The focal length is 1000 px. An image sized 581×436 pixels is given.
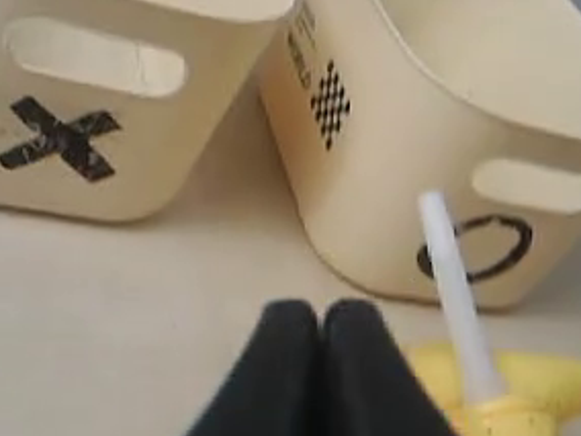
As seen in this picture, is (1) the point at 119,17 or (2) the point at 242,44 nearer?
(1) the point at 119,17

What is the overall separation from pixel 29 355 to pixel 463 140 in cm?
22.2

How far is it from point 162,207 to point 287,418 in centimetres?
45.3

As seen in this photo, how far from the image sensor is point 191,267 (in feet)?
1.738

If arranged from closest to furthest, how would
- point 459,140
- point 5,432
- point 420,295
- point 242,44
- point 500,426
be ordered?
1. point 500,426
2. point 5,432
3. point 242,44
4. point 459,140
5. point 420,295

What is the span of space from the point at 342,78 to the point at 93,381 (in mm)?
211

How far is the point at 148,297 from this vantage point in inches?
19.74

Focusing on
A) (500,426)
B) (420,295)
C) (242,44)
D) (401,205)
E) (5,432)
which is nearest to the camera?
(500,426)

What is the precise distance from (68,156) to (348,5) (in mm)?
180

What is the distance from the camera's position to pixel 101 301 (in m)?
0.486

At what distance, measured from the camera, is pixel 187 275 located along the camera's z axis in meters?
0.525

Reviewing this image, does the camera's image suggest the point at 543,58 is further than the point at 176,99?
Yes

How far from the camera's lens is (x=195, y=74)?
1.495ft

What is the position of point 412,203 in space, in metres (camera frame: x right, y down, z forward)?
(0.063, -0.007, 0.519)

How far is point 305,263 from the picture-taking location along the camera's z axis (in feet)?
1.874

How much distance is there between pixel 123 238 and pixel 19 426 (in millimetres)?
127

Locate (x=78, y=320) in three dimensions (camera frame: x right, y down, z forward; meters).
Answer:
(-0.097, 0.046, 0.473)

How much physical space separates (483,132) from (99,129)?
18.4 centimetres

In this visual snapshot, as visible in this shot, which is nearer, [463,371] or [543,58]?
[463,371]

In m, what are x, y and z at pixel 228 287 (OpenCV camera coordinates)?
(-0.032, 0.036, 0.530)

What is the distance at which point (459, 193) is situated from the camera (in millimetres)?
512

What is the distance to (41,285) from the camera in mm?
479

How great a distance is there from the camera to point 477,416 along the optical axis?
1.210ft
